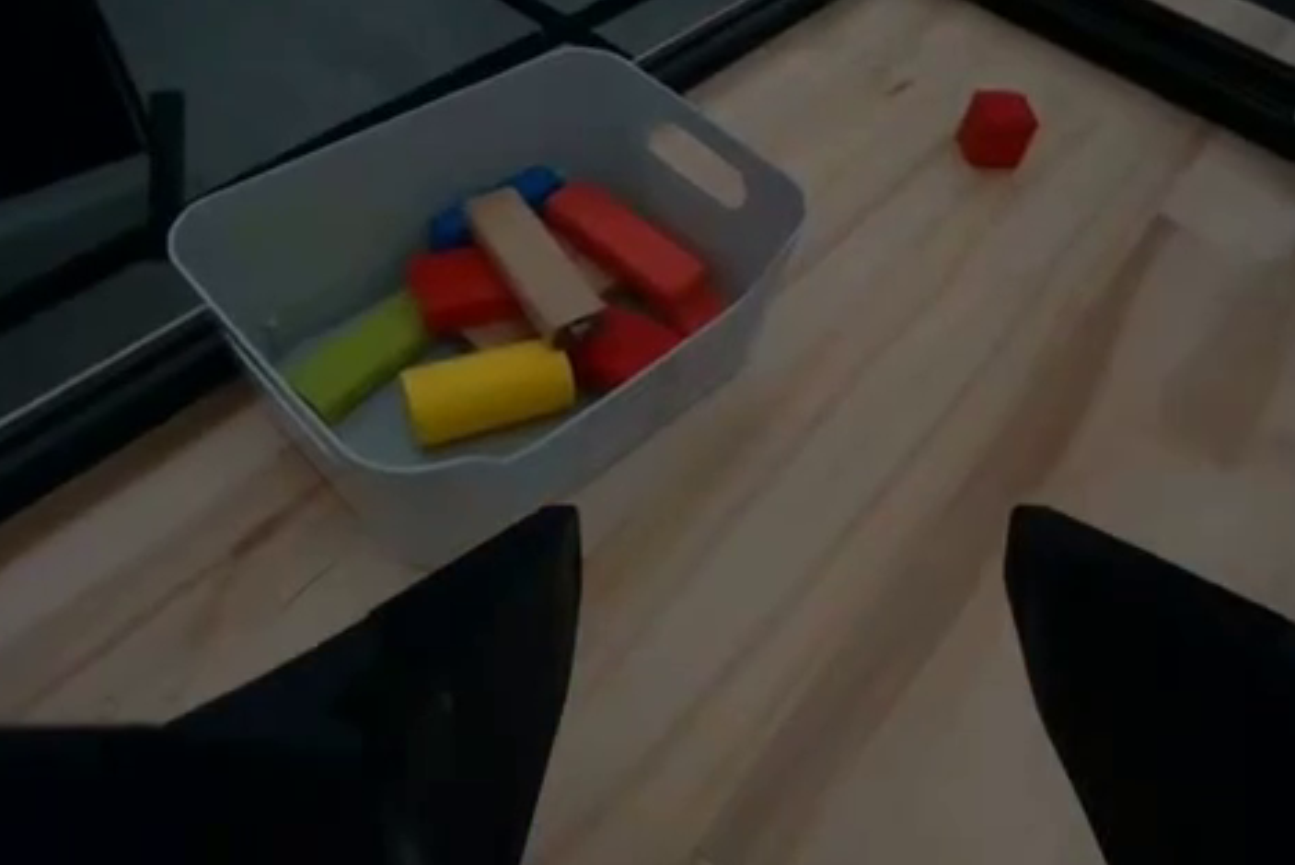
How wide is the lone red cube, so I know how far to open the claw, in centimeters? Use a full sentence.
The estimated width of the lone red cube is 4.1 centimeters.

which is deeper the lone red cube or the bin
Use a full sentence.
Of the lone red cube and the bin, the more remote from the camera is the lone red cube.

